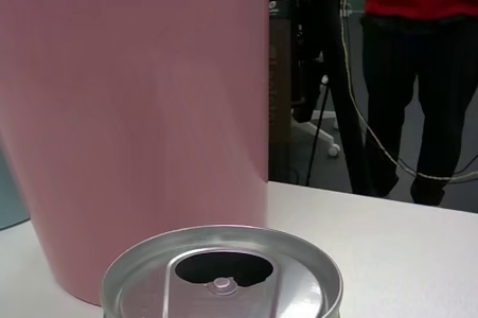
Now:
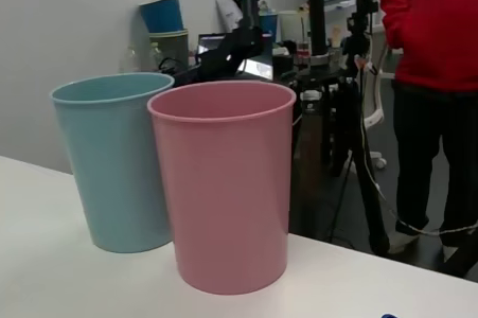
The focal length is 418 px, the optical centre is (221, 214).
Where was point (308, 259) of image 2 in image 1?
[308, 220]
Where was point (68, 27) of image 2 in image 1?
out of view
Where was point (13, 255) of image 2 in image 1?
out of view
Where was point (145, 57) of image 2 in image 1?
hidden
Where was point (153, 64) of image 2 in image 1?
hidden
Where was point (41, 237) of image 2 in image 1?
out of view
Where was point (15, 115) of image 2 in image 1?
out of view
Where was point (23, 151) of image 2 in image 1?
out of view
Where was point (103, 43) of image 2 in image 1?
out of view
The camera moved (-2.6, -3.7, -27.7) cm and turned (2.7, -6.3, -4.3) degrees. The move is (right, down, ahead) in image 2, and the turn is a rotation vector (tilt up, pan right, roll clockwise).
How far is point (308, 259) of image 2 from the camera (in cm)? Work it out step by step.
Match in image 1: (308, 220)
Lens distortion: small
Corrected for the turn = (308, 220) rotated by (-2.7, 6.3, 4.3) degrees = (356, 249)
Shift in x = 356 - 308 = 48 px
Pixels from centre = 356 - 221 = 135 px
Depth = (focal length × move right - pixels from centre × move ahead) / shift = (418 × (-2.6) - 135 × (-27.7)) / 48 = (-1086.8 - (-3739.5)) / 48 = 2652.7 / 48 = 55.3 cm
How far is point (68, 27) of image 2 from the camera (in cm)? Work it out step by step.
Match in image 1: out of view, so can't triangulate
Depth ≈ 172.9 cm
